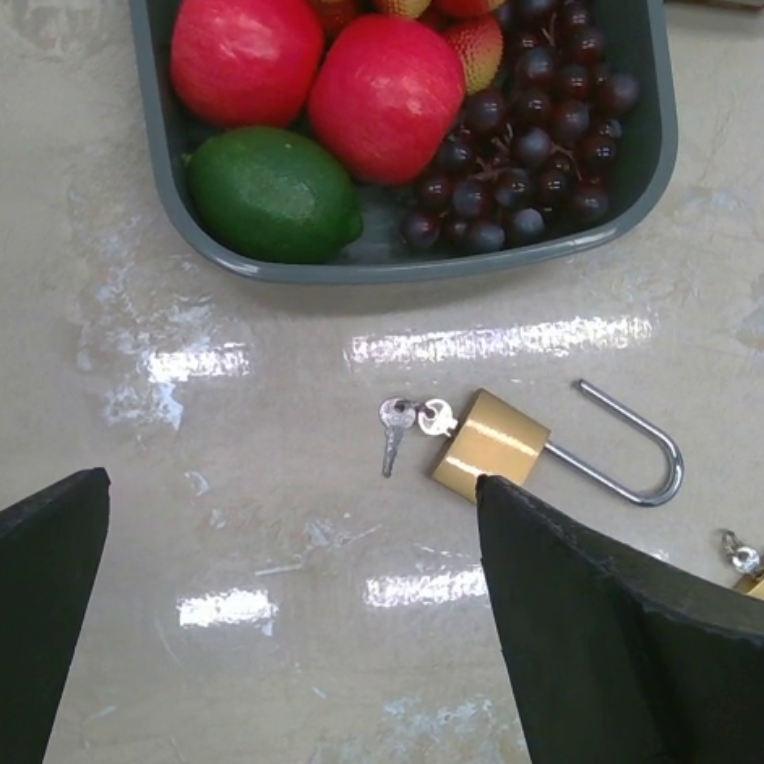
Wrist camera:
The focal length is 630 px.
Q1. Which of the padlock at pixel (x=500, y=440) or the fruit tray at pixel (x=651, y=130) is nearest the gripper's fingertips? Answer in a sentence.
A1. Between the fruit tray at pixel (x=651, y=130) and the padlock at pixel (x=500, y=440), the end-of-arm tool is nearest to the padlock.

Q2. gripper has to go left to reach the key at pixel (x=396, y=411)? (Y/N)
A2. N

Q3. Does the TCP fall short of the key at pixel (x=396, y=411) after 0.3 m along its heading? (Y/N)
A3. N

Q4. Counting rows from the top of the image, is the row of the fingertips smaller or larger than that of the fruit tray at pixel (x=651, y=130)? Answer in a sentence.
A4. The row number is larger for the fingertips.

